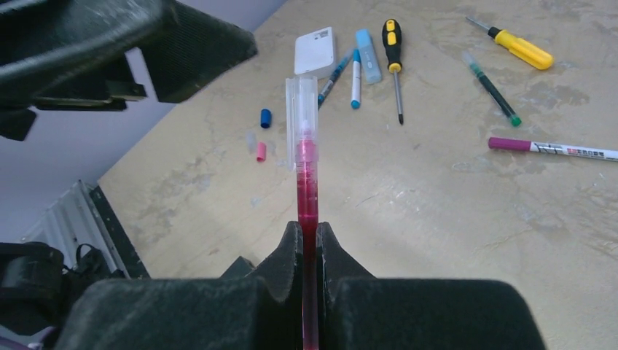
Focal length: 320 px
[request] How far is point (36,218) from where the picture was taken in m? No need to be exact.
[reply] 0.60
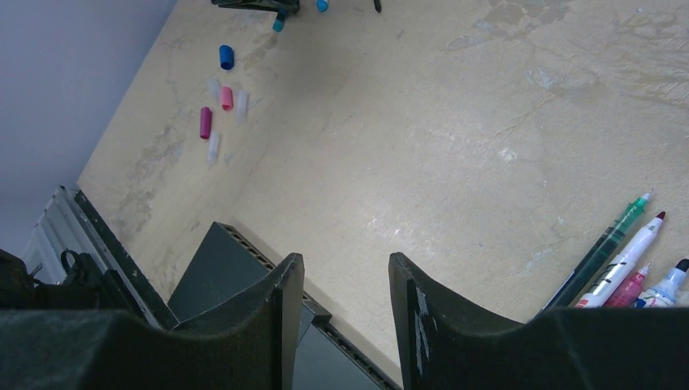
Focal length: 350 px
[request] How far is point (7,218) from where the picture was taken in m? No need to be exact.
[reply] 0.58
